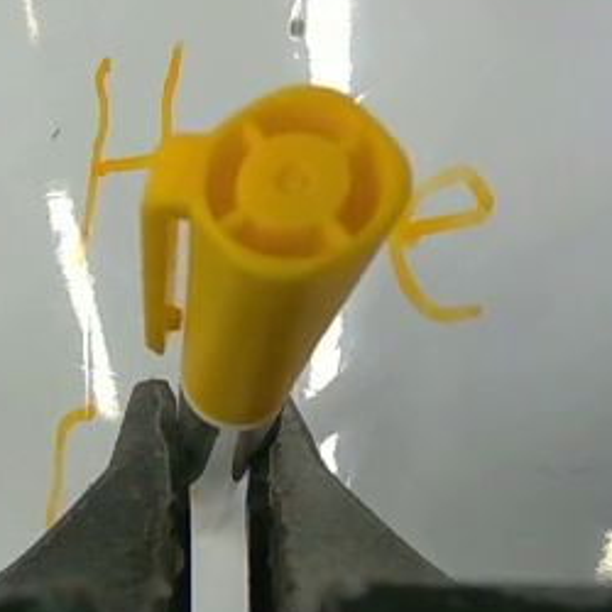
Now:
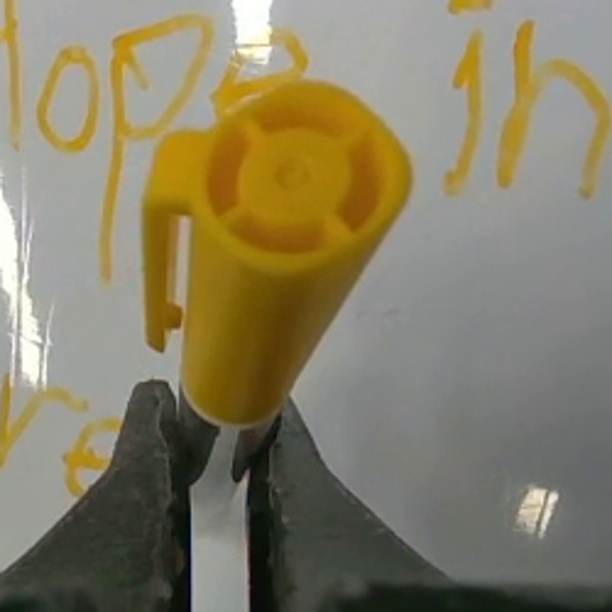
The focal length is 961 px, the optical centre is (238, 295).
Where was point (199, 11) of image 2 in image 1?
hidden
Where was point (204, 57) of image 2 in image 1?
hidden
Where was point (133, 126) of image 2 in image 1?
hidden
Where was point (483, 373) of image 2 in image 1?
out of view
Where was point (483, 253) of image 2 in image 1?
out of view
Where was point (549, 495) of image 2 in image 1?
out of view
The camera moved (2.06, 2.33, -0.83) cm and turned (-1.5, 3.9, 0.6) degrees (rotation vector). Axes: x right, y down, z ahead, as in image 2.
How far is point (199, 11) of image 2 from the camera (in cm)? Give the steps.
Match in image 1: hidden, so can't triangulate
Depth by eye ≈ 19.2 cm
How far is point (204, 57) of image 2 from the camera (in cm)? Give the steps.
Match in image 1: hidden, so can't triangulate
Depth by eye ≈ 19.3 cm
